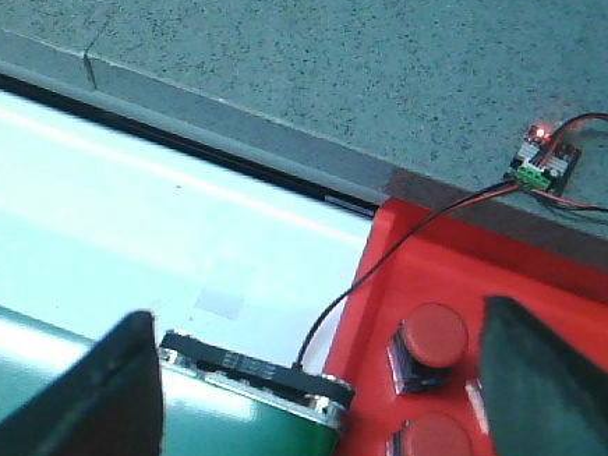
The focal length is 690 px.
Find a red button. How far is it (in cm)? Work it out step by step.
Location: (434, 331)
Edge pixels: (412, 311), (459, 359)
Apparent size = √((459 - 412)² + (359 - 311)²) = 67 px
Real size ≈ 3.6 cm
Distance from the camera = focal length · real size / apparent size = 690 · 3.6 / 67 = 37.1 cm
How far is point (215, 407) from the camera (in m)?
0.368
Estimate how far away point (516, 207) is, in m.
0.423
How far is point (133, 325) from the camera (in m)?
0.105
